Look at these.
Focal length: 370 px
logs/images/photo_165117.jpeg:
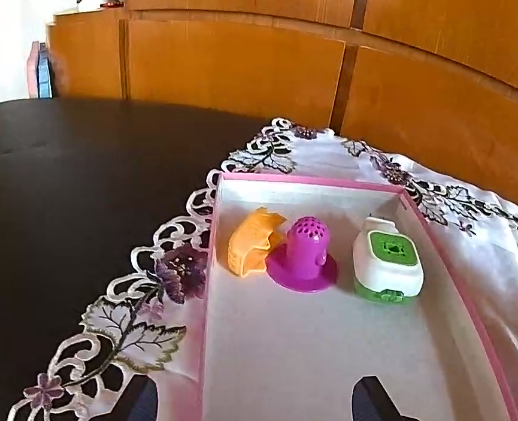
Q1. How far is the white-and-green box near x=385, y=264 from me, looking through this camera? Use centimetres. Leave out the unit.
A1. 24.1

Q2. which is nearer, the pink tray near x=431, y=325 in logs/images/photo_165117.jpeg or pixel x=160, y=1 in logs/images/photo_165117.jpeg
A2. pink tray near x=431, y=325 in logs/images/photo_165117.jpeg

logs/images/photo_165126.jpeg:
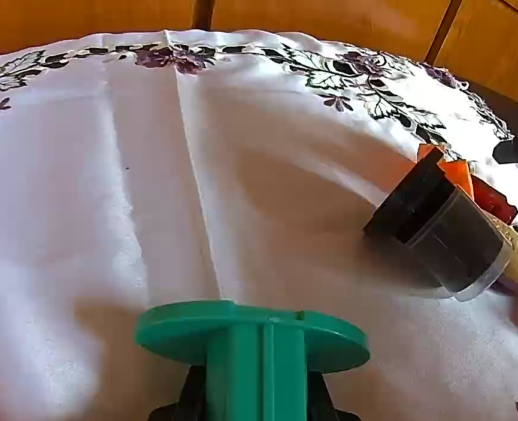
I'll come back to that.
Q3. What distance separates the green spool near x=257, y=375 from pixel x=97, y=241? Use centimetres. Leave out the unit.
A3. 9.5

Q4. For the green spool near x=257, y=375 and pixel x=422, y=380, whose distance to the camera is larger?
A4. pixel x=422, y=380

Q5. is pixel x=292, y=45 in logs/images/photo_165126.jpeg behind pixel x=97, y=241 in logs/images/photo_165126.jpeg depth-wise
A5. Yes.

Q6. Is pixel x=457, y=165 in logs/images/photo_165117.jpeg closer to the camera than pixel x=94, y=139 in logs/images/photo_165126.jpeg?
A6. No.

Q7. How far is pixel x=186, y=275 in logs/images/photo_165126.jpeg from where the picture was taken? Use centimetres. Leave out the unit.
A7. 14.3

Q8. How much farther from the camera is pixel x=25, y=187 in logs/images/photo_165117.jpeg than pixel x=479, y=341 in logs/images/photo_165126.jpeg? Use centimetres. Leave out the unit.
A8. 22.1

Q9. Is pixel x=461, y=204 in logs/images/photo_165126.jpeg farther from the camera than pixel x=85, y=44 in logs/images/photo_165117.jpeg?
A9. No.

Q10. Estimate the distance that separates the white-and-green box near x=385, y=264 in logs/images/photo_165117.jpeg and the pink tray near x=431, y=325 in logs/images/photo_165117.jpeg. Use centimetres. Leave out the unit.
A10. 6.7

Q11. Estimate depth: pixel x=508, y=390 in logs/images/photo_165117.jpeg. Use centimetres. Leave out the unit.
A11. 17.4

